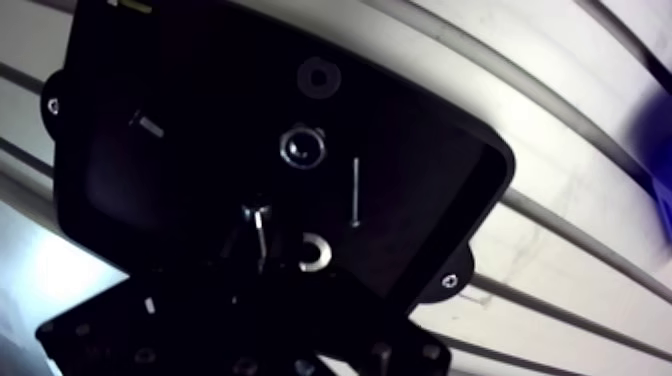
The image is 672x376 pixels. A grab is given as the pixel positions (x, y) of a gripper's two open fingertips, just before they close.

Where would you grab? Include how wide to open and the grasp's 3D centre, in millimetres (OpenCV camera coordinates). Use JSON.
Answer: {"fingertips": [[258, 128], [350, 156]], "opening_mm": 40, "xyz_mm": [-11, -23, 158]}

